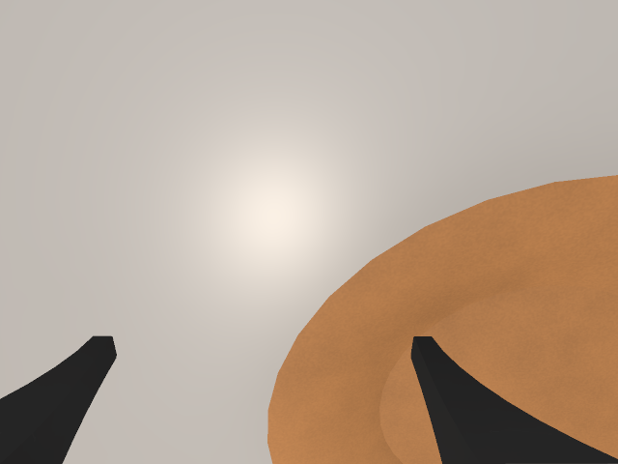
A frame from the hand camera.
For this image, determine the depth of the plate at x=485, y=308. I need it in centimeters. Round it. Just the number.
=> 12
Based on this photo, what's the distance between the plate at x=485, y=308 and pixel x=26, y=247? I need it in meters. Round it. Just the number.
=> 0.13
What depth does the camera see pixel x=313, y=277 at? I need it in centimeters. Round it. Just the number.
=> 12
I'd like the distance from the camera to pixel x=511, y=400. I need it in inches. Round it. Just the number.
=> 5
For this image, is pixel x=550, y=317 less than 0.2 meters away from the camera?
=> yes
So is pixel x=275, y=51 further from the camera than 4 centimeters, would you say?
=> yes
